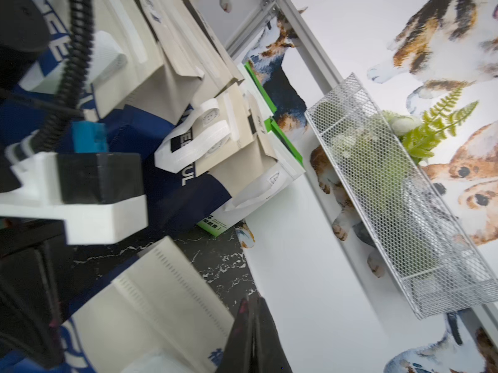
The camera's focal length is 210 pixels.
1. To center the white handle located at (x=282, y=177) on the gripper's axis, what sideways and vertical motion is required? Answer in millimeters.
right by 52 / down by 78
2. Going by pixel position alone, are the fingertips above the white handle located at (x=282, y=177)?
no
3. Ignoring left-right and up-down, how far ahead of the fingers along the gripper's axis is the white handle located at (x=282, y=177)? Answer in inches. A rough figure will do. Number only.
12
